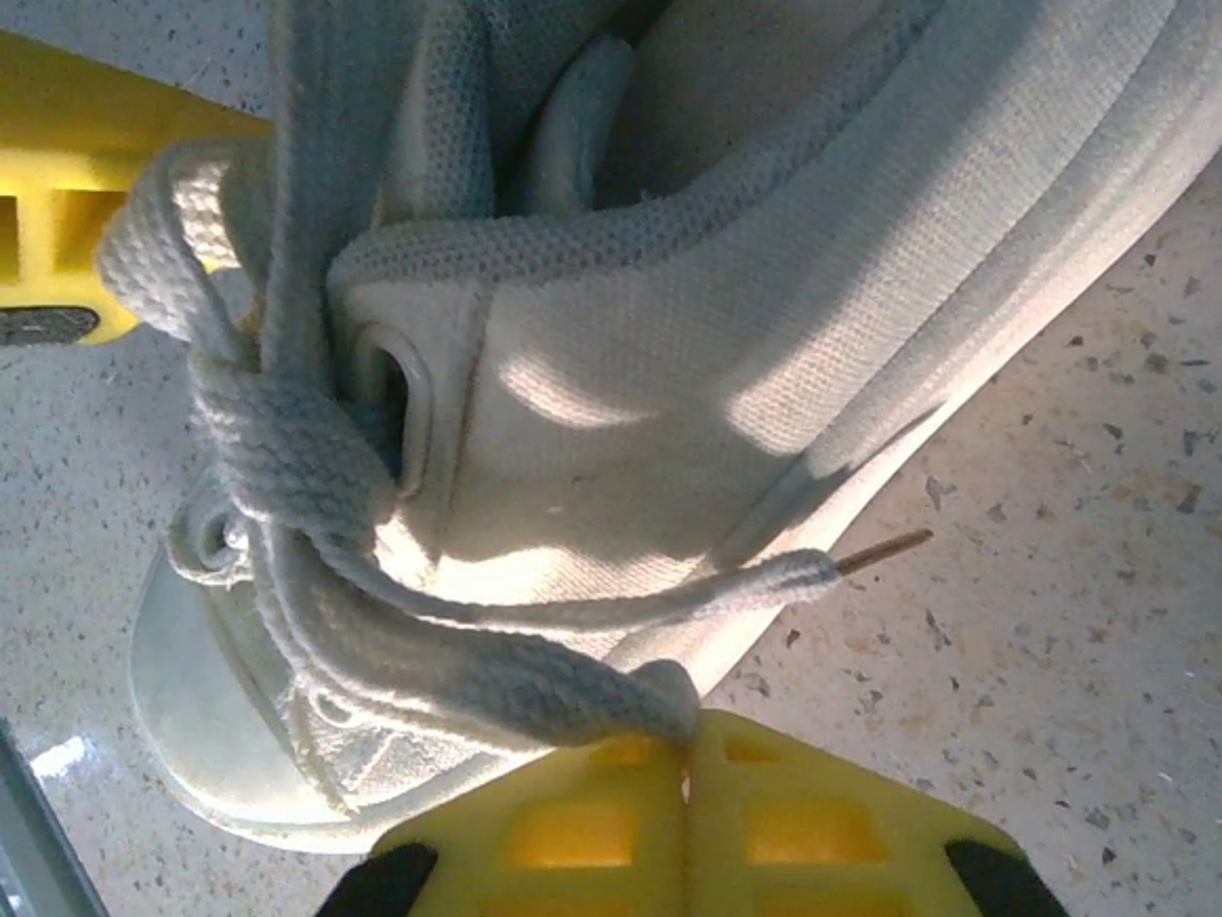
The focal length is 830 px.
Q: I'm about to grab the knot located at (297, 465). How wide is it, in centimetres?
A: 1.9 cm
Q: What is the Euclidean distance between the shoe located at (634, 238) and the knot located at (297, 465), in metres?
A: 0.040 m
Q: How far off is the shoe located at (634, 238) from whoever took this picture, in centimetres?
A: 7.4 cm
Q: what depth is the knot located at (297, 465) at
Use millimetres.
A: 82 mm
